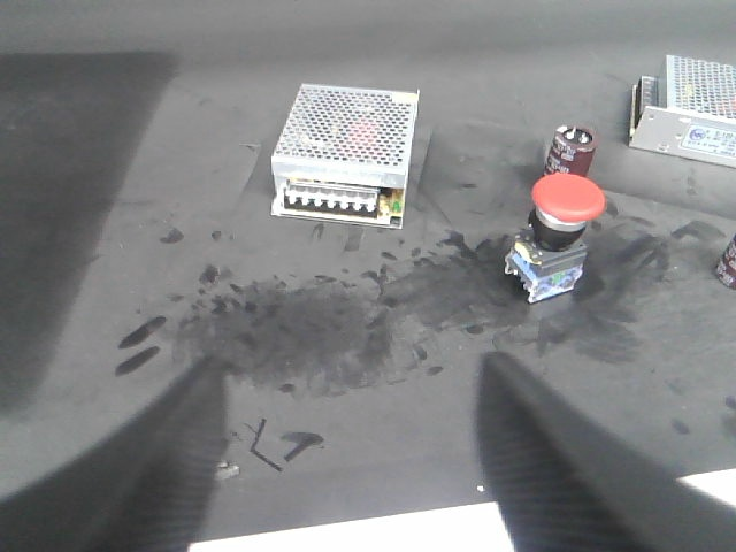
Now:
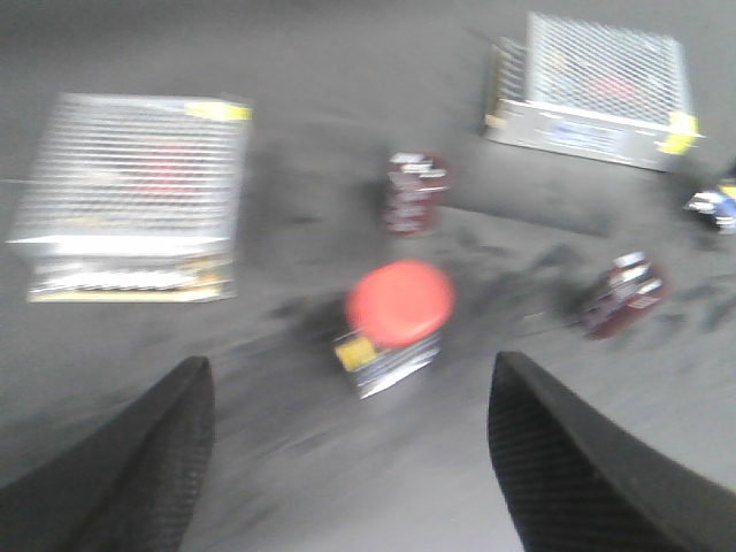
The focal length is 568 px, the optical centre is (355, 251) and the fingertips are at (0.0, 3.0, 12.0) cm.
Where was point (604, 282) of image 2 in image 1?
out of view
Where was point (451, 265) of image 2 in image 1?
[597, 225]
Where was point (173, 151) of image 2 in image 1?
[367, 119]
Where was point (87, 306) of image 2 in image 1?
[311, 222]
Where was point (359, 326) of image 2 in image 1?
[538, 208]
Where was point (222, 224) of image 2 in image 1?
[402, 163]
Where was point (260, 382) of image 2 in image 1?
[435, 283]
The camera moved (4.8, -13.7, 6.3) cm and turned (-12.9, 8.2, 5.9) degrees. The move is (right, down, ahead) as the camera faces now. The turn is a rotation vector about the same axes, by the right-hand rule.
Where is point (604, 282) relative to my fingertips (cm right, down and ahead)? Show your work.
In image 1: out of view, so can't triangulate
Depth: about 31.2 cm
Right of the camera = (x - centre x) * depth / focal length = (604 - 355) * 31.2 / 568 = 13.7 cm
Down from the camera = (y - centre y) * depth / focal length = (282 - 251) * 31.2 / 568 = 1.7 cm
From the fingertips = (right, down, depth) - fingertips = (13.7, 1.7, 31.2) - (0.0, 3.0, 12.0) = (13.7, -1.3, 19.2) cm
Between the fingers? no
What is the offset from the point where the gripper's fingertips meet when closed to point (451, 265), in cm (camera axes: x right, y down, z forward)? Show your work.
In image 1: (597, 225)
Lens distortion: small
Corrected for the turn = (597, 225) rotated by (12.9, -8.2, -5.9) degrees = (503, 77)
Shift in y = 77 - 265 = -188 px
Pixels from centre = 77 - 251 = -174 px
Depth = (focal length * move down - pixels from centre * move ahead) / shift = (568 * (-13.7) - (-174) * 6.3) / (-188) = (-7781.6 - (-1096.2)) / (-188) = -6685.4 / (-188) = 35.6 cm
Right of the camera = (x - centre x) * depth / focal length = (451 - 355) * 35.6 / 568 = 6.0 cm
Down from the camera = (y - centre y) * depth / focal length = (265 - 251) * 35.6 / 568 = 0.9 cm
From the fingertips = (right, down, depth) - fingertips = (6.0, 0.9, 35.6) - (0.0, 3.0, 12.0) = (6.0, -2.1, 23.6) cm
Between the fingers? no
